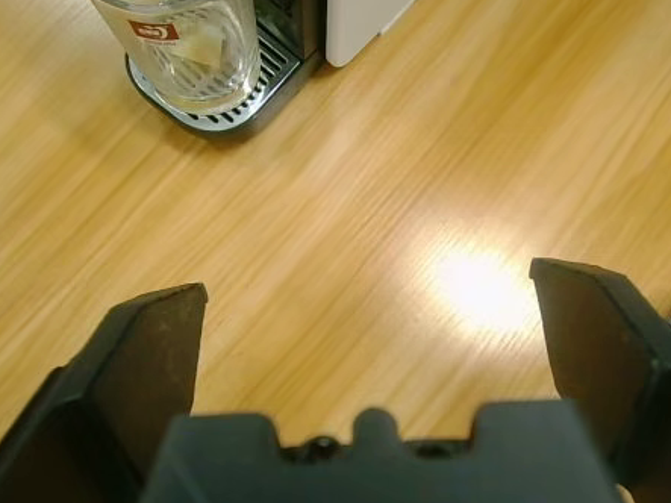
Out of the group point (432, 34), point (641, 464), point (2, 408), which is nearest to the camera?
point (641, 464)

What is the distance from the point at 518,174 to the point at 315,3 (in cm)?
16.2

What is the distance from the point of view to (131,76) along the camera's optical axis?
0.918 feet

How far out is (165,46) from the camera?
8.78 inches

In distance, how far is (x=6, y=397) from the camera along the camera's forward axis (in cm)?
25.4

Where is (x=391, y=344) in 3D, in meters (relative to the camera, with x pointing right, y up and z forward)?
(0.035, -0.058, 0.274)

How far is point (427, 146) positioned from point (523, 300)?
0.120m

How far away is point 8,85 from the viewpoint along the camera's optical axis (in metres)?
0.300

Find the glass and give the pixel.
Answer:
(164,3)

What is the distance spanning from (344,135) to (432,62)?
0.265 ft

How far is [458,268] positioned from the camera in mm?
288

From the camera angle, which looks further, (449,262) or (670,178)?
(670,178)

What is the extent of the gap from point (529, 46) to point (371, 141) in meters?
0.135

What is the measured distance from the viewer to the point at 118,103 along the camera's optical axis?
0.301 m

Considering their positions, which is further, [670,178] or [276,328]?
[670,178]

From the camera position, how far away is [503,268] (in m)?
0.290

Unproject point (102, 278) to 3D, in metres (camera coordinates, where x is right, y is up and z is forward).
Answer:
(-0.137, -0.016, 0.275)

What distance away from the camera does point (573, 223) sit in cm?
30.0
